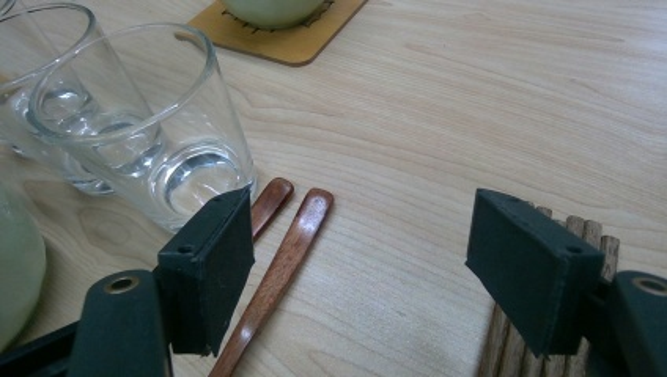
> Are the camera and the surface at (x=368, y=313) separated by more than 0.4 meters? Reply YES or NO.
NO
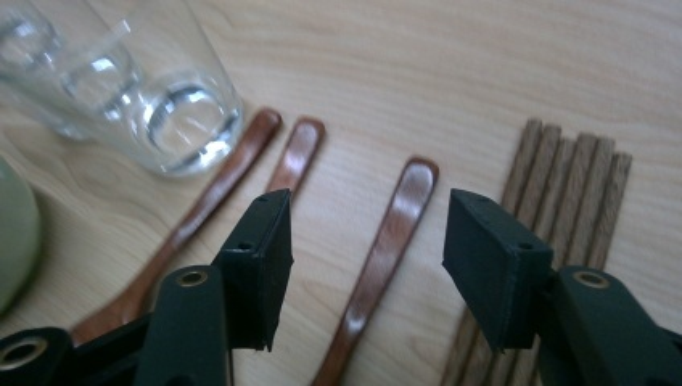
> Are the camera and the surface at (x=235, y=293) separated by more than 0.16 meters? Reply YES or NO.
NO
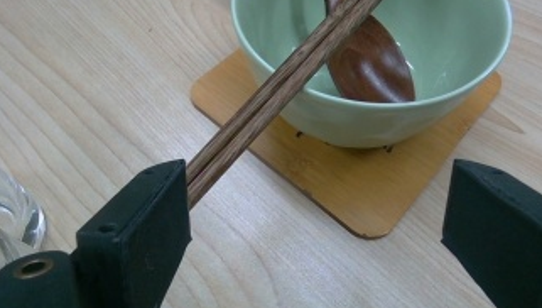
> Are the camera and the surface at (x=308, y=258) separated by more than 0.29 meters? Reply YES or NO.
NO
